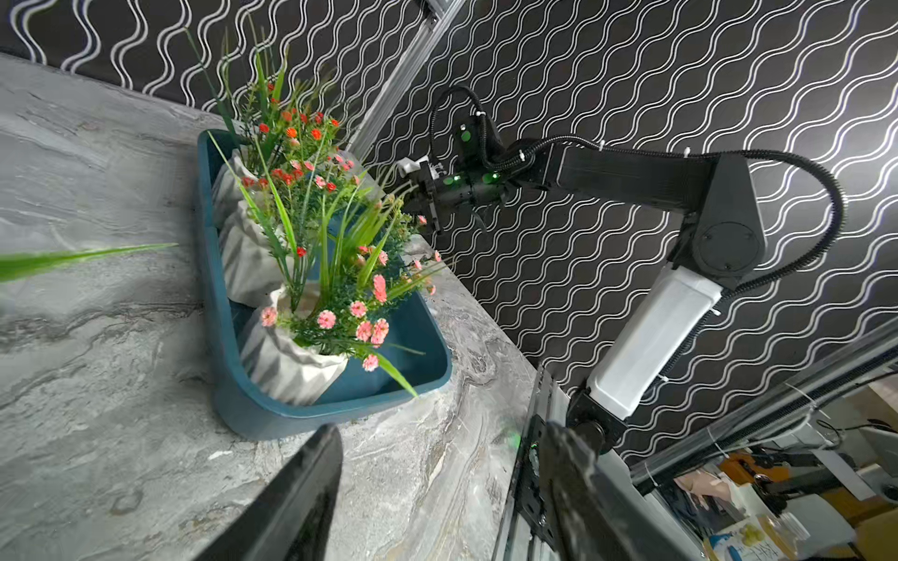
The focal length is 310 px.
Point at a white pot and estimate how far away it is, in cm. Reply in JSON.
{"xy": [291, 372], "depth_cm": 24.2}
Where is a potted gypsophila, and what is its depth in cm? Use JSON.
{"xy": [313, 226], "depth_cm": 26.7}
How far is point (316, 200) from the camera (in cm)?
27.6
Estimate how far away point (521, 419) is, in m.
0.56
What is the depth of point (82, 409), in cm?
20.0
